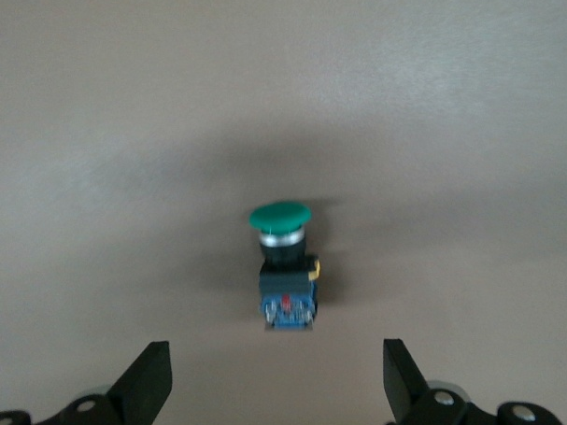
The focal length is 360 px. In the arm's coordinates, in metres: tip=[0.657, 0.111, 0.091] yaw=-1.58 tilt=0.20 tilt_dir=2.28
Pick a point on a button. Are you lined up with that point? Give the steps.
Button: at (283, 266)
Going straight down, the gripper lands at: (299, 282)
Error right in the image ≈ -0.012 m
Error up in the image ≈ 0.007 m
Image right, in the arm's axes = (cos(yaw), sin(yaw)) = (cos(-1.58), sin(-1.58)) = (-0.009, -1.000)
Image up, in the arm's axes = (-sin(yaw), cos(yaw)) = (1.000, -0.009)
Move = error right × image right + error up × image up = -0.012 × (-0.009, -1.000) + 0.007 × (1.000, -0.009) = (0.007, 0.012) m
New position = tip + move = (0.657, 0.111) + (0.007, 0.012) = (0.664, 0.123) m
Distance to move = √(0.007² + 0.012²) = 0.014 m
Lined up (within 0.02 m)? 0.014 < 0.02, so yes
